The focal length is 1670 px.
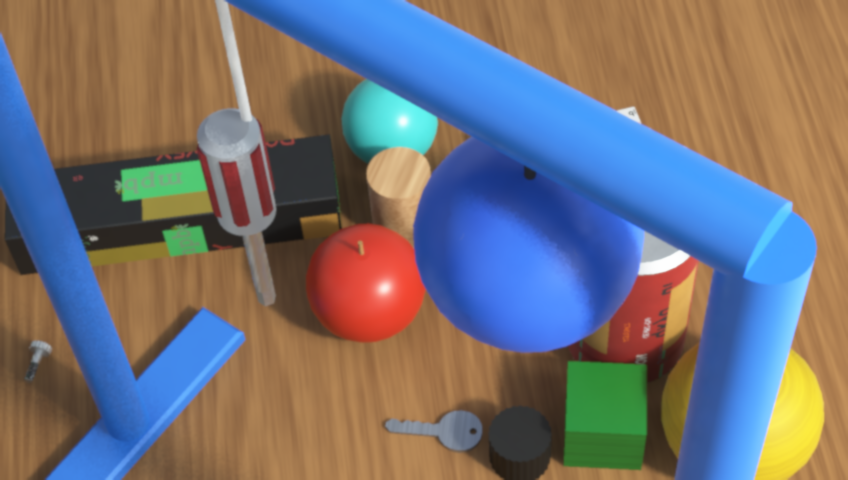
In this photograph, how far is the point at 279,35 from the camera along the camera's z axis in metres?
1.067

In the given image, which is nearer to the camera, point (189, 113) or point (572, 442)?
point (572, 442)

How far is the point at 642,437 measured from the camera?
0.855m

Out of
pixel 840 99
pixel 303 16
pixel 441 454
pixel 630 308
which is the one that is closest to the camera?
pixel 303 16

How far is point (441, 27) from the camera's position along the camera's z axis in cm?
43.8

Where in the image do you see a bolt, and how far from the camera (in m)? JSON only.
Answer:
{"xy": [38, 353], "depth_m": 0.934}

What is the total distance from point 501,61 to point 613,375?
464 millimetres

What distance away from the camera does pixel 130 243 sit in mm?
959

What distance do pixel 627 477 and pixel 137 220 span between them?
0.309 metres

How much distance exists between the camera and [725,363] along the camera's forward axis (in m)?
0.439

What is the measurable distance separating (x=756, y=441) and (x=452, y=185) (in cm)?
11.4

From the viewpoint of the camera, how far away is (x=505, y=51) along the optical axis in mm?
1052

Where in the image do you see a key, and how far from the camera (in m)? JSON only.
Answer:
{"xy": [445, 430], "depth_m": 0.901}

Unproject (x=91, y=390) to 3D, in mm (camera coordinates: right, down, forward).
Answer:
(-171, 77, 856)

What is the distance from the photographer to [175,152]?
3.342ft

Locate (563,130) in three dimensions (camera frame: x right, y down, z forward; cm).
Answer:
(3.5, -2.7, 41.8)

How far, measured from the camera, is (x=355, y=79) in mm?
1044

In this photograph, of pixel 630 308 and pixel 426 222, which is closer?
pixel 426 222

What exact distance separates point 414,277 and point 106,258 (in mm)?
191
